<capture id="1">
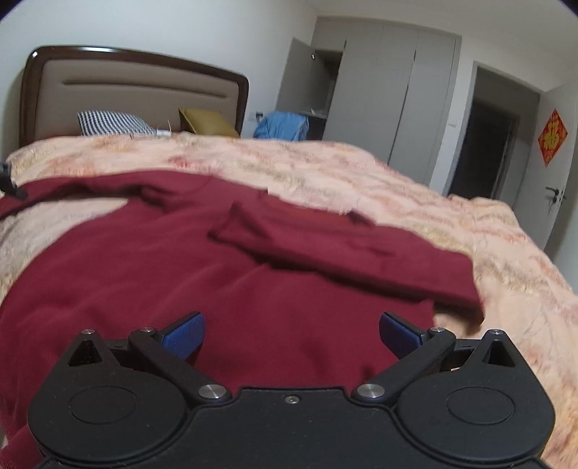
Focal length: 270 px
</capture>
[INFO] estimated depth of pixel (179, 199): 0.3 meters
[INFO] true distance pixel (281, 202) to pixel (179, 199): 0.2 meters
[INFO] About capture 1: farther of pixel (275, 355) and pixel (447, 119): pixel (447, 119)
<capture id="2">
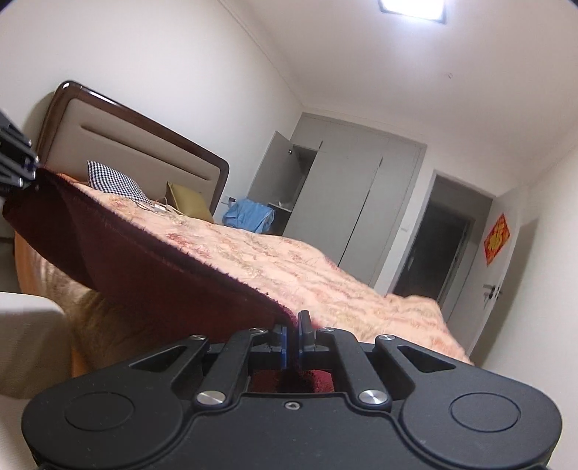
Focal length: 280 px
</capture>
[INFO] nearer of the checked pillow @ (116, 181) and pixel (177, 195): the checked pillow @ (116, 181)
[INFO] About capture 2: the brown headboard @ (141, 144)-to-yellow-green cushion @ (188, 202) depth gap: 0.3 meters
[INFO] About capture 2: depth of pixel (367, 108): 3.2 meters
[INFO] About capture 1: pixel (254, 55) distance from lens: 2.1 meters
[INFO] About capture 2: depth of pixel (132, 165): 1.7 meters
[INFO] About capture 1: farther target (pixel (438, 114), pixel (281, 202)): pixel (438, 114)
